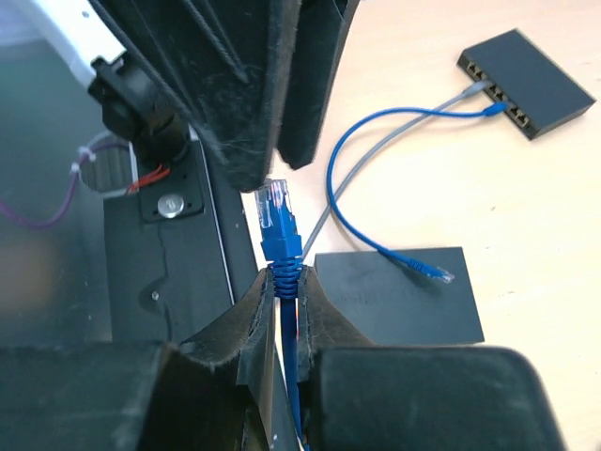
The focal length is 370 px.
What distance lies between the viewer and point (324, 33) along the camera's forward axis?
14.1 centimetres

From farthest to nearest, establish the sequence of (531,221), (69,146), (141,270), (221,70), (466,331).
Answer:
(69,146) > (531,221) > (141,270) > (466,331) > (221,70)

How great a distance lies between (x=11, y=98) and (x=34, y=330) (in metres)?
0.330

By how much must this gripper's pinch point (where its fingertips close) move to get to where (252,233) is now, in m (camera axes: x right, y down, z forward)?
(-0.052, -0.013, 0.274)

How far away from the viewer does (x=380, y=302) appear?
369 millimetres

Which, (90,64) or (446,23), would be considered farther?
(446,23)

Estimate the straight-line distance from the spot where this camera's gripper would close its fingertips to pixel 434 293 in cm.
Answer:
26.6

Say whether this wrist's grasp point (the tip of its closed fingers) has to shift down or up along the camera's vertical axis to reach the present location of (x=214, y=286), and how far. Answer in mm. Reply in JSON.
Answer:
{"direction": "down", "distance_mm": 43}

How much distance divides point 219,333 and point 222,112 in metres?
0.068

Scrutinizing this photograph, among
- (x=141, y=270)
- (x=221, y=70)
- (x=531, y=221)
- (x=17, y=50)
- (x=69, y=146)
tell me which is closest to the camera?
(x=221, y=70)

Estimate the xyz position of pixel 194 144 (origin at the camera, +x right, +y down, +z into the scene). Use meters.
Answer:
(-0.135, -0.105, 0.465)

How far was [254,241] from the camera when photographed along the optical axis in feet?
1.376

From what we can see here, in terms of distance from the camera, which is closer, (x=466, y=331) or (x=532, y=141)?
(x=466, y=331)

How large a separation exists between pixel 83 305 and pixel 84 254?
59 millimetres

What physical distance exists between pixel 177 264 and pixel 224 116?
318 mm

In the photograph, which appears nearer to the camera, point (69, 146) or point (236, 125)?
point (236, 125)

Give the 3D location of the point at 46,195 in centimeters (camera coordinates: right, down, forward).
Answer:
(-30.5, -3.8, 43.8)

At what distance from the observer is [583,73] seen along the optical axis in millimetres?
532

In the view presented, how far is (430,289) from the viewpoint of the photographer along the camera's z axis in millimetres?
374

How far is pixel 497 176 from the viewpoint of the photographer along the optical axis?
0.459m

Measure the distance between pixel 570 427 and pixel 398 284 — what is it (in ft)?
0.671

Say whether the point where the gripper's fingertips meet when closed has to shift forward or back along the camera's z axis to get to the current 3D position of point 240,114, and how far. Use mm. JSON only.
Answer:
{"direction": "back", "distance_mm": 35}

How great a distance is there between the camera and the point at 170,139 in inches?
16.26

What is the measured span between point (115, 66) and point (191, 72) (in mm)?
268

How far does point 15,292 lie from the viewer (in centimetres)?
39.0

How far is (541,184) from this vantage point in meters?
0.455

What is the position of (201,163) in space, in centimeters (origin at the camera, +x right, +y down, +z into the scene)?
(-12.4, -8.0, 45.4)
